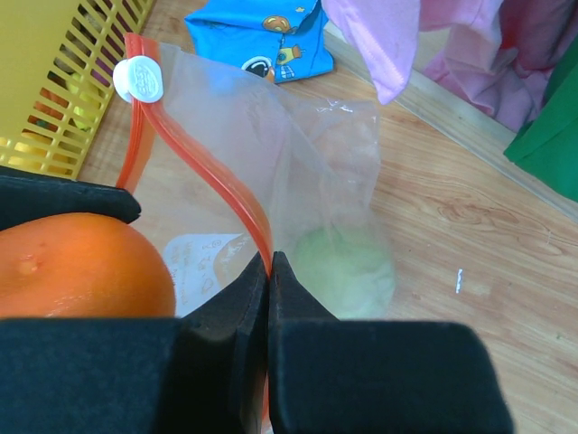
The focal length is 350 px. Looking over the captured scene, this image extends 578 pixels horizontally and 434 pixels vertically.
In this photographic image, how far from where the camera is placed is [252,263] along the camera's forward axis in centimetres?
12.6

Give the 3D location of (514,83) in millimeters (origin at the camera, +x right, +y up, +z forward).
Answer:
(223, 128, 340)

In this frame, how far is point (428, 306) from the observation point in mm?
372

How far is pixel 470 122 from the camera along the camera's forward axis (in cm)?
34.1

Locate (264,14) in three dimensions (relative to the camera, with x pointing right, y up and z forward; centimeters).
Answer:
(-2.6, 23.5, 40.9)

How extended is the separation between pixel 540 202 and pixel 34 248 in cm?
43.6

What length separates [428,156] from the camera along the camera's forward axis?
1.284 feet

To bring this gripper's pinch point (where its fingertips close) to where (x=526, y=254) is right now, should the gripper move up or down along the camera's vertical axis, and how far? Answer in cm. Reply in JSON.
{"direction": "down", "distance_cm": 2.2}

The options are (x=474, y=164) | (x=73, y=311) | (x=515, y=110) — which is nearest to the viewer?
(x=73, y=311)

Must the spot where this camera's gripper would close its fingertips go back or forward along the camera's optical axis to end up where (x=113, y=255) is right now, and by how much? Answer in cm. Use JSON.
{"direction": "back", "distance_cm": 3.4}

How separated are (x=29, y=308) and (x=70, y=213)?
0.04 meters

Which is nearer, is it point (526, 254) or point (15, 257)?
point (15, 257)

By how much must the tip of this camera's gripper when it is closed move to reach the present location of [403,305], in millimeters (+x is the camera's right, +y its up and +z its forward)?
(132, -77, 227)

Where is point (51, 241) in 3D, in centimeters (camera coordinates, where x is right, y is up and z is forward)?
(-7.6, -0.9, 11.2)

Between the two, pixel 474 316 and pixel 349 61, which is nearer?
pixel 474 316

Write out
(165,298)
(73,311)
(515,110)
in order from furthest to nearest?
(515,110), (165,298), (73,311)

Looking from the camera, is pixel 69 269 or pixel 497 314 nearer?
pixel 69 269

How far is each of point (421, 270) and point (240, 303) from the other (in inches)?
13.03

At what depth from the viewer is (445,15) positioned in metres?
0.20

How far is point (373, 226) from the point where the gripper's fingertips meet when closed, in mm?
258

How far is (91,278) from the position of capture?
4.23 inches

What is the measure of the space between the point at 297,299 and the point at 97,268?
65 mm

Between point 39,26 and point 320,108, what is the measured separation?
0.28 m

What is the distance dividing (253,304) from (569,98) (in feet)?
0.73

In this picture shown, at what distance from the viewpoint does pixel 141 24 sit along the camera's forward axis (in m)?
0.45

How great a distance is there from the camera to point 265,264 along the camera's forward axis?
12.4cm

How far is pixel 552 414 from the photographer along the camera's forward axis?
0.34 m
